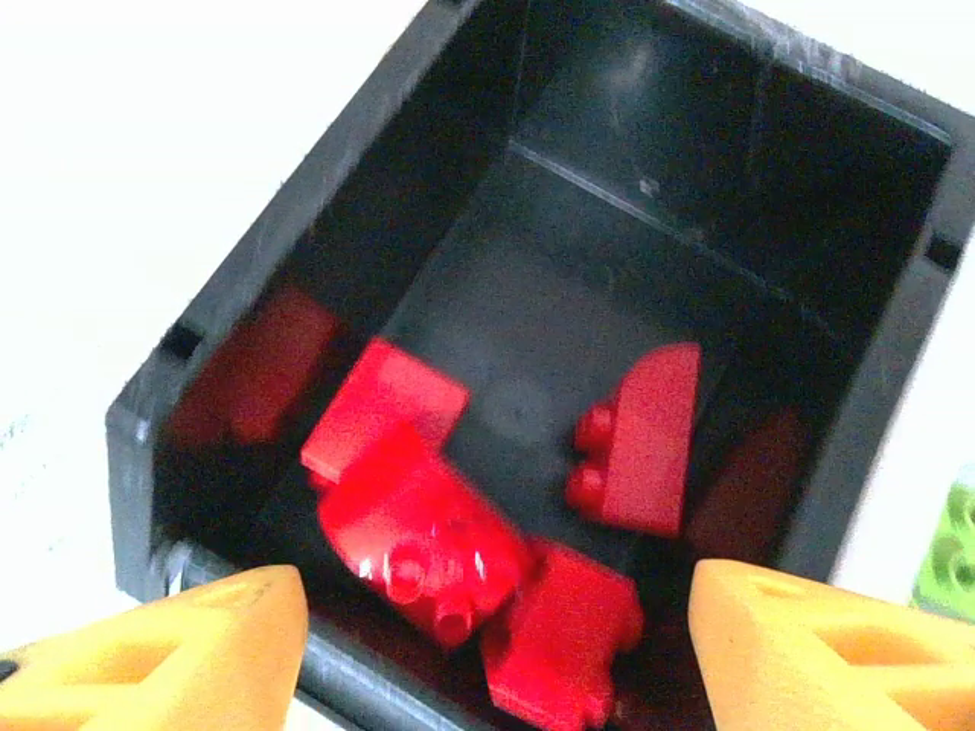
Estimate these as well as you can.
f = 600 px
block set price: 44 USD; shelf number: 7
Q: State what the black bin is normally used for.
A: Holding or storing items
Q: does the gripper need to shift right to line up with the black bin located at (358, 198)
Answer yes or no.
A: No.
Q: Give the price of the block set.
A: 44 USD
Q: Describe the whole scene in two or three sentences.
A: A black rectangular bin sits on a white surface with several red toy blocks inside it. Two yellow-orange gripper fingers reach in from the bottom corners of the view. Part of a bright green studded piece is visible at the right edge.
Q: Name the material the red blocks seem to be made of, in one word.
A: Plastic
